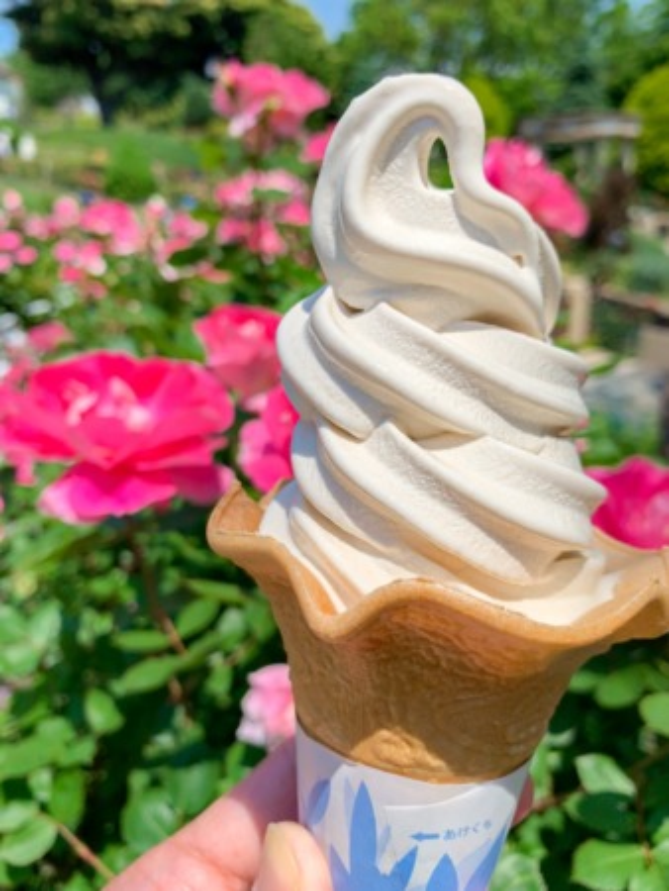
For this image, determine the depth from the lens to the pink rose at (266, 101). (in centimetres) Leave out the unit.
100.1
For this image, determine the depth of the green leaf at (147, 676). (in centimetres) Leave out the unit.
72.5
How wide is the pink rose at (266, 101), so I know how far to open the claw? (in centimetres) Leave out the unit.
8.1
